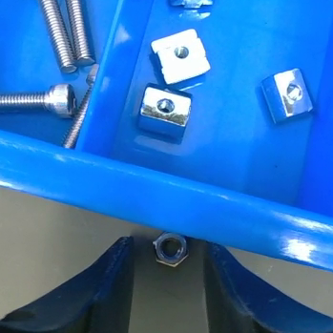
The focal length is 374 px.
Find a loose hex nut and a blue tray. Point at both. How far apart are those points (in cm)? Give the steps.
Loose hex nut: pixel (169, 250), depth: about 15.2 cm
Blue tray: pixel (237, 212), depth: about 7.3 cm
Gap in the image plane: about 2.2 cm
Depth gap = 15.2 - 7.3 = 7.9 cm
Total distance = sqrt(gap in the image plane^2 + depth gap^2) = sqrt(2.2^2 + 7.9^2) = 8.2 cm
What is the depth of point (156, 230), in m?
0.154
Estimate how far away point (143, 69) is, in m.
0.156
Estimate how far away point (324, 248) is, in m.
0.075
